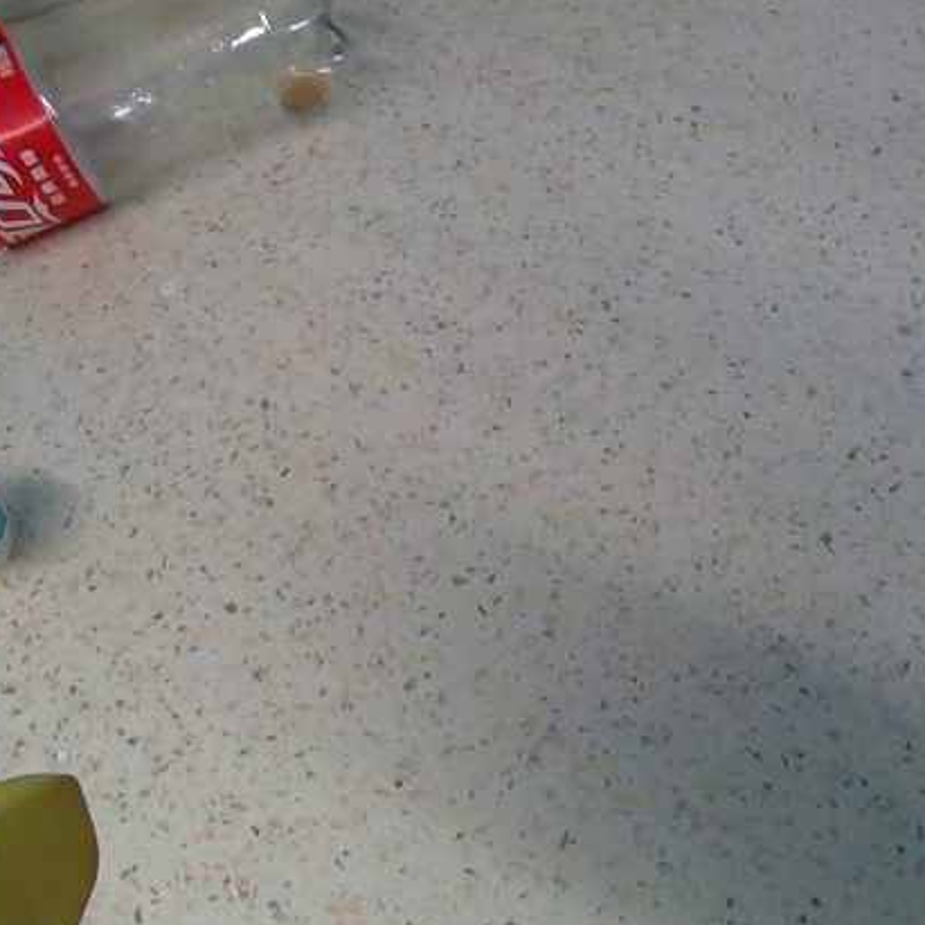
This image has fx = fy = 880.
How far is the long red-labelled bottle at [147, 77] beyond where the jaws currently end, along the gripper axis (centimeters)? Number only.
35.9

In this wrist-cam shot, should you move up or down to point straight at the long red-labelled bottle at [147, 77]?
up

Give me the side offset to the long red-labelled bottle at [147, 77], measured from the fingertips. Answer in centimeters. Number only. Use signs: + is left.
16.5

